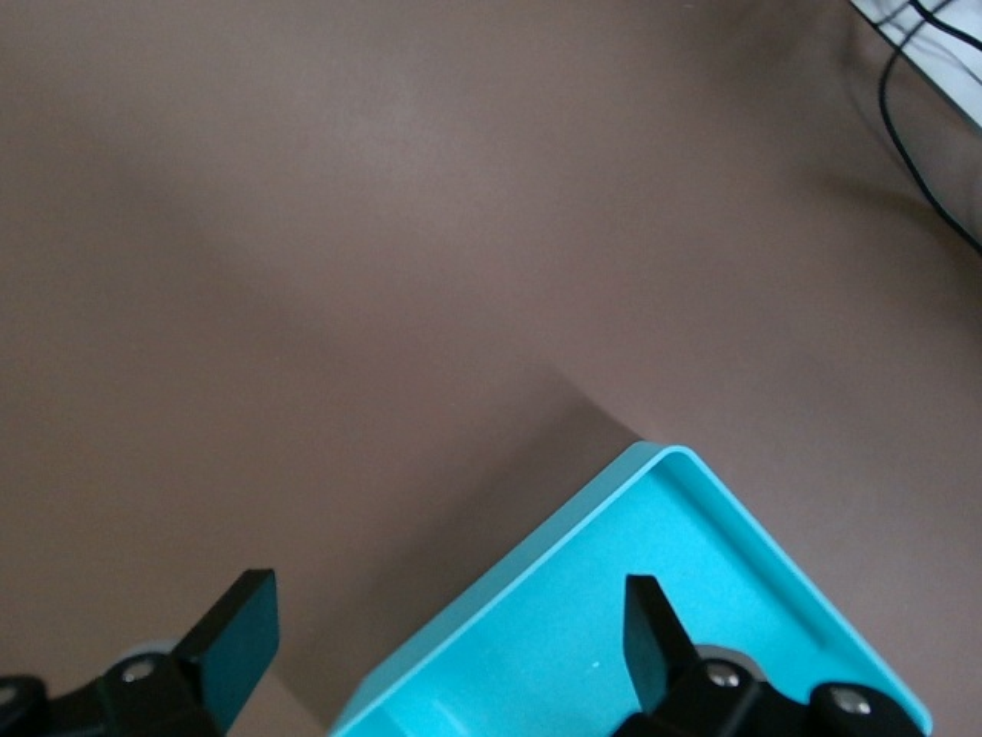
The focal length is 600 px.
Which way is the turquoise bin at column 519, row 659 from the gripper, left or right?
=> Right.
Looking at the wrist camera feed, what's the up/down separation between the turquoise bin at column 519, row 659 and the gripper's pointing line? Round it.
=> Down 20 centimetres.
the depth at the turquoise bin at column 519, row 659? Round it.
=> 47 centimetres.
